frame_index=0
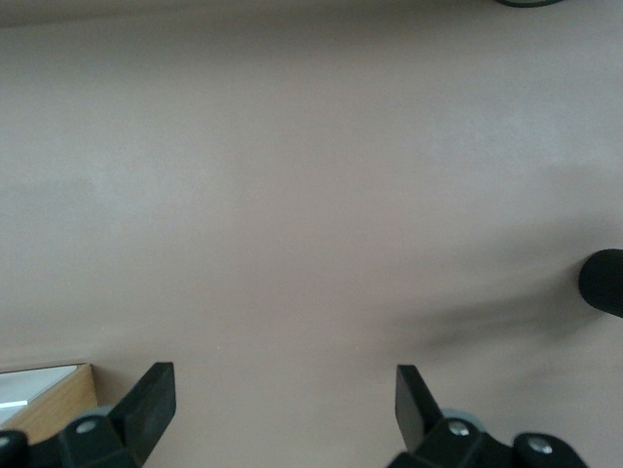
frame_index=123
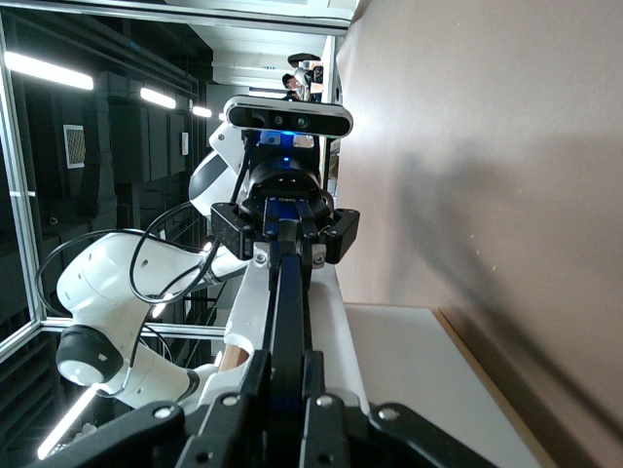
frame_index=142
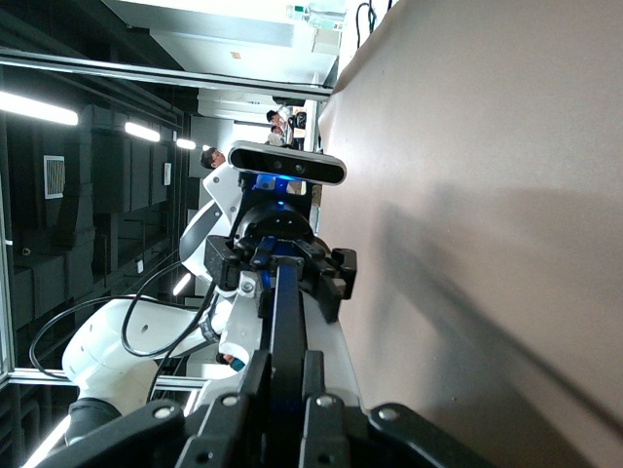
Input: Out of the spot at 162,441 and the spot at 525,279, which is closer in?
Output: the spot at 162,441
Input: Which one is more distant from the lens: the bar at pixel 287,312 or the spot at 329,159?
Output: the spot at 329,159
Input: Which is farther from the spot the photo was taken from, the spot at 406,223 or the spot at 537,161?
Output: the spot at 406,223
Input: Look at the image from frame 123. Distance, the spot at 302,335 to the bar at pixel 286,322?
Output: approx. 1.2 centimeters
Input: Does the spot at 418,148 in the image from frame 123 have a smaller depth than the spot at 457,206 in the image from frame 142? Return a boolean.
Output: false
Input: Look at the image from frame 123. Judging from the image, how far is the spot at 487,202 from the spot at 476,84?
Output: approx. 11.3 centimeters
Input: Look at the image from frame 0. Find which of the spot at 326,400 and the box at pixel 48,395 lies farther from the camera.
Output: the spot at 326,400
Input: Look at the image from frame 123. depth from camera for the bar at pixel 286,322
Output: approx. 17.5 centimeters
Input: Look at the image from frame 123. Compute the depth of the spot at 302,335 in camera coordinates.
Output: approx. 16.6 centimeters
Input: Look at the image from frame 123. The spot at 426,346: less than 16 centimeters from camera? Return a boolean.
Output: false
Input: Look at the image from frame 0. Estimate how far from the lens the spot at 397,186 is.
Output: approx. 54.2 centimeters
